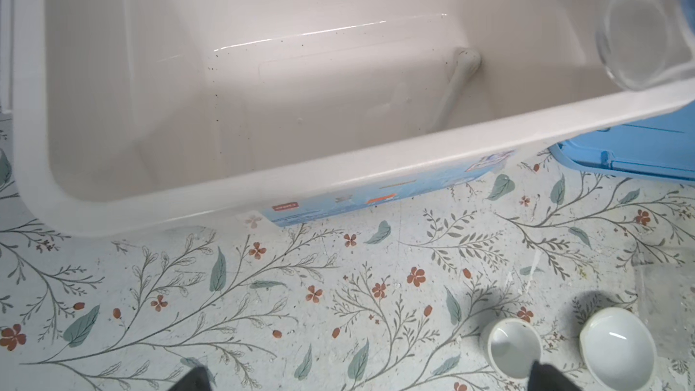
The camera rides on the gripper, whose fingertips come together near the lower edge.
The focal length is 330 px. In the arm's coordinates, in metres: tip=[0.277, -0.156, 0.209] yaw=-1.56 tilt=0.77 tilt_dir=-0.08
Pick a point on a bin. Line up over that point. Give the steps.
Bin: at (358, 153)
Going straight down, the gripper lands at: (346, 332)
Offset right in the image ≈ -0.001 m
Offset up in the image ≈ 0.079 m
Image right, in the arm's axes = (cos(yaw), sin(yaw)) = (cos(-1.56), sin(-1.56)) = (0.011, -1.000)
Image up, in the arm's axes = (-sin(yaw), cos(yaw)) = (1.000, 0.011)
Move = offset right × image right + offset up × image up = -0.001 × (0.011, -1.000) + 0.079 × (1.000, 0.011) = (0.079, 0.002) m
Target = tip + move = (0.277, -0.156) + (0.079, 0.002) = (0.356, -0.154) m
Distance to move = √(0.079² + 0.002²) = 0.079 m
Lined up before the move (within 0.02 m)? 0.079 ≥ 0.02, so no
